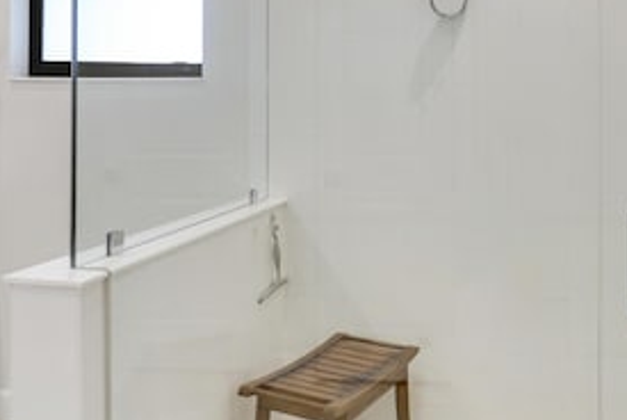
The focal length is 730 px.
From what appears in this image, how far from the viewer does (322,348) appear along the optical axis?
74.5 inches

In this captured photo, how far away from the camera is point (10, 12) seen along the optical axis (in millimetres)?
2914

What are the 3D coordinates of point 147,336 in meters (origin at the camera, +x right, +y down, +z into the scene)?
(-0.34, 0.26, 1.66)

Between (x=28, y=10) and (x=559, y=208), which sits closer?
(x=559, y=208)

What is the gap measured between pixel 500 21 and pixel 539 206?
0.46m

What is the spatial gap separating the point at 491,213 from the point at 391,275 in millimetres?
293

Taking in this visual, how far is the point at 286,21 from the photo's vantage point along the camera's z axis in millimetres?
1838

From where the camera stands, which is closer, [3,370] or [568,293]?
[568,293]

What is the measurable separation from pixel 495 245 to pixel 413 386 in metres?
0.42

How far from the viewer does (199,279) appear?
1.82m

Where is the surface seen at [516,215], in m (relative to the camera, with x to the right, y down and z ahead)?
(0.50, 0.01, 1.74)

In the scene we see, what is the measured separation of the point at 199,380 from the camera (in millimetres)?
1808

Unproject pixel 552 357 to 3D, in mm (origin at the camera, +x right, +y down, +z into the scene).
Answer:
(594, 362, 1782)

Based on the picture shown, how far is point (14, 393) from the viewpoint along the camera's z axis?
1.50 metres

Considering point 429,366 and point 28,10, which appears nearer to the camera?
point 429,366

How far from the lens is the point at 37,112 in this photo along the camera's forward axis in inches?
117

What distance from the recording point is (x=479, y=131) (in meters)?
1.72

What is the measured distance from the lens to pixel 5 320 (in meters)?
3.08

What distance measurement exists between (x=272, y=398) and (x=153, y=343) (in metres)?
0.32

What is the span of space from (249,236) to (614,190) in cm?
92

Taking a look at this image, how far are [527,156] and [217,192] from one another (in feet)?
2.58
